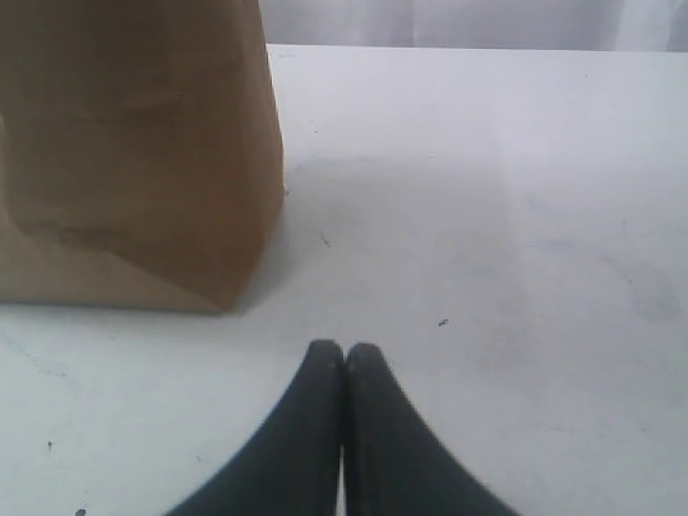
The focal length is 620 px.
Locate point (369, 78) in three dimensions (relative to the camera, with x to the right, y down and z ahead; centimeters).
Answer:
(2.6, -18.6, 63.0)

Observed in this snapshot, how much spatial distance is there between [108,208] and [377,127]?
29.4 cm

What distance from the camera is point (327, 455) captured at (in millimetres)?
82

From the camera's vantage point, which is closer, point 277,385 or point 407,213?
point 277,385

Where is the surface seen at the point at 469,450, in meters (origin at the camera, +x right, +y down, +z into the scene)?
(0.058, 0.089, 0.293)

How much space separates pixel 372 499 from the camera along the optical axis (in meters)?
0.07

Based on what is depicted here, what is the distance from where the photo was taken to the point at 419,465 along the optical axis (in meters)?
0.08

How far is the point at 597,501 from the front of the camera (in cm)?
27.2

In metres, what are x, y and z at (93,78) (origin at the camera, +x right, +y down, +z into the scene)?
(-0.107, -0.077, 0.262)

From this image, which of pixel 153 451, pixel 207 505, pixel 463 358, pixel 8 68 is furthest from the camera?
pixel 463 358

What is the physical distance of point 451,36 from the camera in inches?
29.70

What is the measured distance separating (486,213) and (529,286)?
0.255ft

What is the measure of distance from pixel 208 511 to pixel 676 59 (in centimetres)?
71.2

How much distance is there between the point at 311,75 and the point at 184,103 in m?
0.39

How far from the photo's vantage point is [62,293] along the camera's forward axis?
35.8 centimetres

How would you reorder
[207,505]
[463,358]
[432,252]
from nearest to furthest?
[207,505] < [463,358] < [432,252]

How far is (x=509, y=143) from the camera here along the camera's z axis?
1.680ft

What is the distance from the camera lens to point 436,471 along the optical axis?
77 mm

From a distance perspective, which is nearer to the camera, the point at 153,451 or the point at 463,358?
the point at 153,451

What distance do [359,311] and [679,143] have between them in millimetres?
320

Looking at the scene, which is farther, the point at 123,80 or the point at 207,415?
the point at 207,415

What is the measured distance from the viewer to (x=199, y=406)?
31.9 centimetres

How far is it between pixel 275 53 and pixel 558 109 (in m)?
0.32
